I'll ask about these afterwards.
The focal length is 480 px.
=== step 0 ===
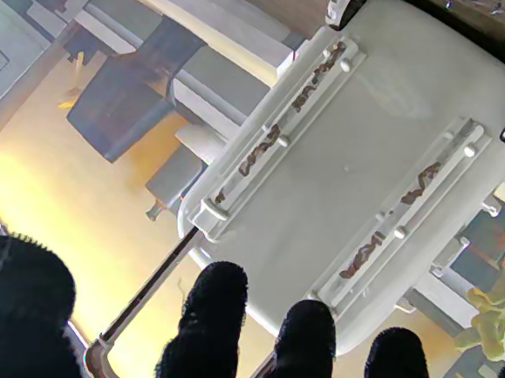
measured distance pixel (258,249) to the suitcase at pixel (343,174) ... 8.8 centimetres
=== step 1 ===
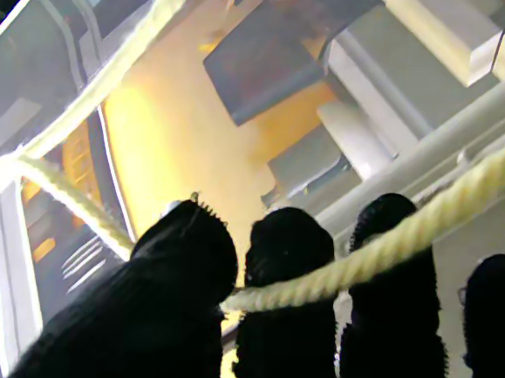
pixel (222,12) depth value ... 75.5 centimetres
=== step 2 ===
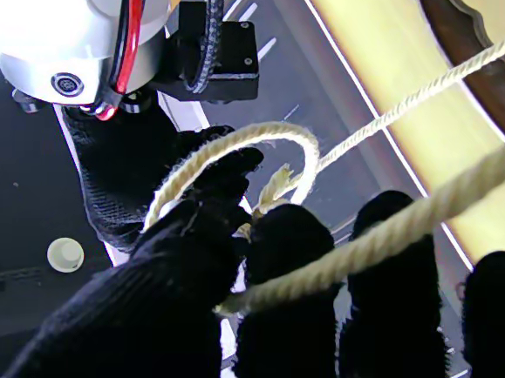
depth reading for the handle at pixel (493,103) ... 18.2 centimetres
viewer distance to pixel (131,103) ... 25.5 centimetres
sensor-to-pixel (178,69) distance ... 23.1 centimetres
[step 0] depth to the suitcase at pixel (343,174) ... 36.1 centimetres
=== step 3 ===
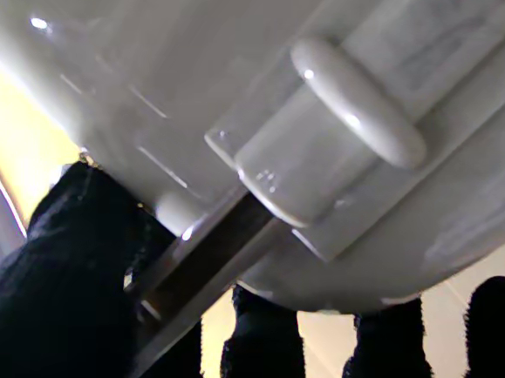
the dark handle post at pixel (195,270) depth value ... 8.0 centimetres
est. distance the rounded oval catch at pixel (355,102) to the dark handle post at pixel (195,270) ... 3.9 centimetres
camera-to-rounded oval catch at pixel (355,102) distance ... 6.2 centimetres
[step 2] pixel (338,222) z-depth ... 49.6 centimetres
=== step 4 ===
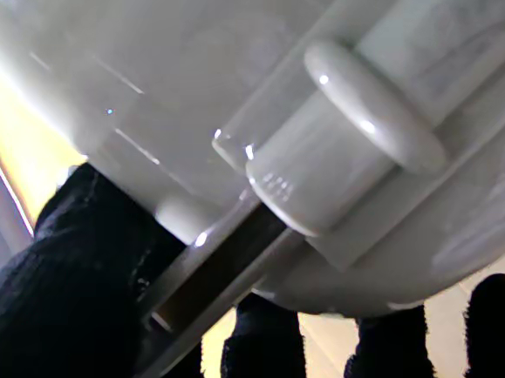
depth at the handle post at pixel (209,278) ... 7.9 centimetres
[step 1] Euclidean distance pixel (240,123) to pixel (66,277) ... 34.0 centimetres
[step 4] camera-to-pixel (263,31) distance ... 6.6 centimetres
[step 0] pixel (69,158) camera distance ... 80.4 centimetres
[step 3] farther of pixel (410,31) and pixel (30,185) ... Pixel (30,185)
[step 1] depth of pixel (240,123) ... 65.3 centimetres
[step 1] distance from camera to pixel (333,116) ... 58.2 centimetres
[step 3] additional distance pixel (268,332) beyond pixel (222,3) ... 4.5 centimetres
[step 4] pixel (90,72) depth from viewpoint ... 7.3 centimetres
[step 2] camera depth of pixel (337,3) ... 49.6 centimetres
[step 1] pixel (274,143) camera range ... 61.3 centimetres
